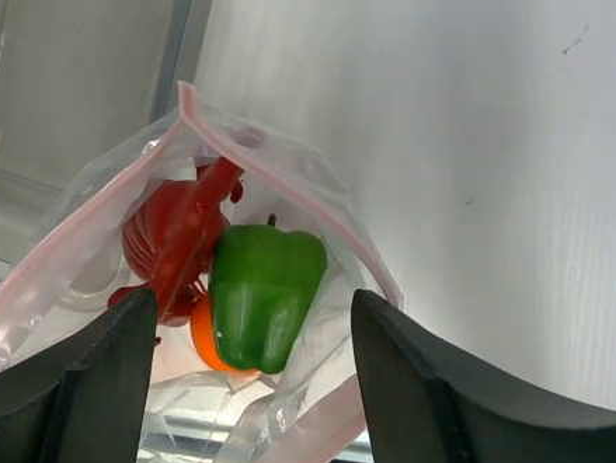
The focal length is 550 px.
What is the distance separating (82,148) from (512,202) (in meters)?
0.368

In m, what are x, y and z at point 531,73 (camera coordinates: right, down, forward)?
(0.158, -0.113, 0.406)

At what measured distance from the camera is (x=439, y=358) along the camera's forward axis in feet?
0.323

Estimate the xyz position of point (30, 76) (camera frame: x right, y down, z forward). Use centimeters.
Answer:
(-26.2, -14.6, 49.4)

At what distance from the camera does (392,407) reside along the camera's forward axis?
10.9 cm

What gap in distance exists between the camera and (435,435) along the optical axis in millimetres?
83

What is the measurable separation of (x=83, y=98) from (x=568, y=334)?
444mm

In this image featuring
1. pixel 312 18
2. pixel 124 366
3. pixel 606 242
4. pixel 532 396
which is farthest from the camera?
pixel 312 18

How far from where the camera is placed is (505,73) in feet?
1.343

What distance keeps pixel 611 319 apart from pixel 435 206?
0.144m

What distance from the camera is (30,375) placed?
85 mm

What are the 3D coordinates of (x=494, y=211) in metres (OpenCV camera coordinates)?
(0.136, -0.015, 0.418)

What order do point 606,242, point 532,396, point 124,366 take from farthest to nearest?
point 606,242
point 124,366
point 532,396

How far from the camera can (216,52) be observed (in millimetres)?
454

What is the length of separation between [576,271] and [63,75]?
0.456 meters

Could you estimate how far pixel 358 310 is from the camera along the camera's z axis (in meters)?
0.141

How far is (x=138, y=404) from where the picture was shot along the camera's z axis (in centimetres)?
12.4

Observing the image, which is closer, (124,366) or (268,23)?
(124,366)

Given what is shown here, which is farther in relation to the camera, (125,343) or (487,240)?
(487,240)

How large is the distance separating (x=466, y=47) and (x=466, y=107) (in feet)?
0.144

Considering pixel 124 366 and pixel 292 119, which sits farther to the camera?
pixel 292 119

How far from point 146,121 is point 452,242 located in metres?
0.275

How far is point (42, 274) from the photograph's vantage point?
0.508ft
